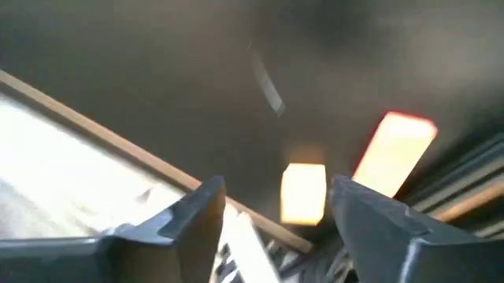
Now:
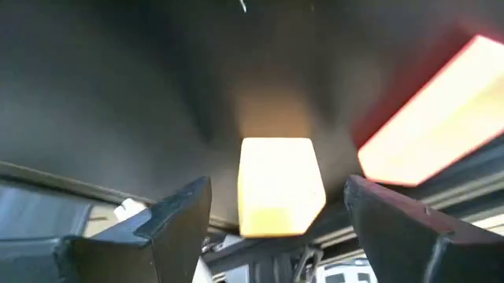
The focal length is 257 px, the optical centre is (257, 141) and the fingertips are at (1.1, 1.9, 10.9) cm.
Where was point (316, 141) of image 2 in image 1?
[327, 166]
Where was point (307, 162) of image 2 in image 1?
[320, 179]
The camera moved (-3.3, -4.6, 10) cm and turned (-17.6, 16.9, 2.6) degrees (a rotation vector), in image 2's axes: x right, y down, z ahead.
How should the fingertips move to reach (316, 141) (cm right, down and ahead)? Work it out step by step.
In image 1: (327, 166)
Lens distortion: small
Without the rotation = (327, 166) rotated by (17.6, -16.9, -2.6) degrees = (249, 85)
Parallax in x = 249 - 316 = -67 px
Pixels from centre = 249 - 257 = -8 px
Depth = (focal length * move right - pixels from centre * move ahead) / parallax = (257 * (-3.3) - (-8) * 10) / (-67) = (-848.1 - (-80)) / (-67) = -768.1 / (-67) = 11.5 cm
Right of the camera = (x - centre x) * depth / focal length = (316 - 257) * 11.5 / 257 = 2.6 cm
Down from the camera = (y - centre y) * depth / focal length = (141 - 141) * 11.5 / 257 = 0.0 cm
Offset = (right, down, depth) - fingertips = (2.6, 0.0, 11.5) - (1.1, 1.9, 10.9) = (1.5, -1.9, 0.6) cm
Between the fingers? maybe
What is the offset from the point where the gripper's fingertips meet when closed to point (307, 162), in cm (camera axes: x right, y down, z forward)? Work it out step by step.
In image 1: (320, 179)
Lens distortion: small
Without the rotation = (320, 179) rotated by (17.6, -16.9, -2.6) degrees = (242, 98)
Parallax in x = 242 - 307 = -65 px
Pixels from centre = 242 - 257 = -15 px
Depth = (focal length * move right - pixels from centre * move ahead) / parallax = (257 * (-3.3) - (-15) * 10) / (-65) = (-848.1 - (-150)) / (-65) = -698.1 / (-65) = 10.7 cm
Right of the camera = (x - centre x) * depth / focal length = (307 - 257) * 10.7 / 257 = 2.1 cm
Down from the camera = (y - centre y) * depth / focal length = (162 - 141) * 10.7 / 257 = 0.9 cm
Offset = (right, down, depth) - fingertips = (2.1, 0.9, 10.7) - (1.1, 1.9, 10.9) = (1.0, -1.0, -0.2) cm
Between the fingers? yes
